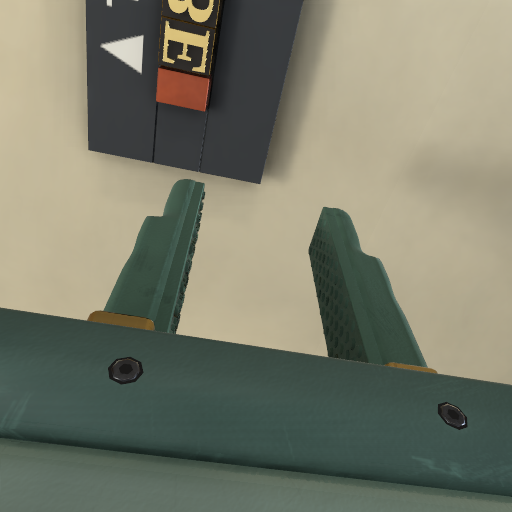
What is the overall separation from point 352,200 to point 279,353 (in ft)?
0.801

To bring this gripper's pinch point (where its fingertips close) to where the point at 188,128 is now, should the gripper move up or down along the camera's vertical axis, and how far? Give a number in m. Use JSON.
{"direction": "up", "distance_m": 0.063}

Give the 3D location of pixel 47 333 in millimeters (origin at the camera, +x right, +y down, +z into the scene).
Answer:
(-31, 11, 61)

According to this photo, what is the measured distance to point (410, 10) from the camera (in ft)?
0.753

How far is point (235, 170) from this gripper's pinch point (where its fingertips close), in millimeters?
119

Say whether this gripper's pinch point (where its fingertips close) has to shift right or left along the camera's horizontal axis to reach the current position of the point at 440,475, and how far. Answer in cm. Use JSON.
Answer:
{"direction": "right", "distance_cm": 2.4}

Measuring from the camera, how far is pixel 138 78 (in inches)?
9.15

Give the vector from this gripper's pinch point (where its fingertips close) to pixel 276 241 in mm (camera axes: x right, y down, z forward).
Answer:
(15, 3, 163)

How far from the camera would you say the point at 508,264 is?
0.326 metres

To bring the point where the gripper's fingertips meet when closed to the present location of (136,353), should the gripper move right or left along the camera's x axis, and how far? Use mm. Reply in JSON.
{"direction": "left", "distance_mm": 19}

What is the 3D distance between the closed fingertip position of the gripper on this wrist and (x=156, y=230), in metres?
0.050

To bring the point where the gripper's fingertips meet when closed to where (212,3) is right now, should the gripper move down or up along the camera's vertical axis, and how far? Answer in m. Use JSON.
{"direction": "up", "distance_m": 0.110}

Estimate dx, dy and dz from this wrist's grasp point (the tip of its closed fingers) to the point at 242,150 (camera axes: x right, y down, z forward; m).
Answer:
(-0.010, -0.052, 0.104)

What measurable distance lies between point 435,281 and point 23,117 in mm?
324

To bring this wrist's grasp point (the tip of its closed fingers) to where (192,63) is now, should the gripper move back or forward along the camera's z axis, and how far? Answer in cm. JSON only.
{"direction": "forward", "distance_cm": 6.6}

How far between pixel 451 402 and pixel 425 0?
0.238 m

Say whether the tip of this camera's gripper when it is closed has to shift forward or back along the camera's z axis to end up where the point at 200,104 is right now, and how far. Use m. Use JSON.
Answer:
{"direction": "forward", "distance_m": 0.078}

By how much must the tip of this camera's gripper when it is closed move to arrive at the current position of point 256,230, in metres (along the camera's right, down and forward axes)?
(-0.001, -0.005, 0.158)

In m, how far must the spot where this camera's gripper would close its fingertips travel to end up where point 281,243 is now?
0.165

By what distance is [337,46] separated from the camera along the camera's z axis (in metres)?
0.240
